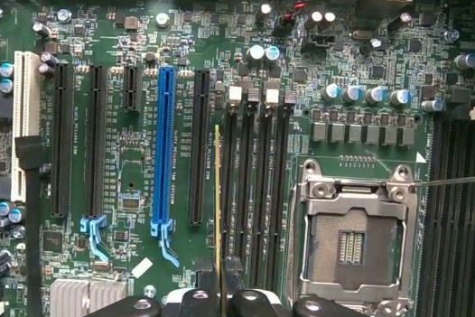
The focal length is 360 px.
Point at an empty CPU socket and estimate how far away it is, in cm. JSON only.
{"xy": [349, 246], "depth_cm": 21.4}
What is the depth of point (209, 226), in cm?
21.6
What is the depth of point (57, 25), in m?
0.211
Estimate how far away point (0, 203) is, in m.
0.214
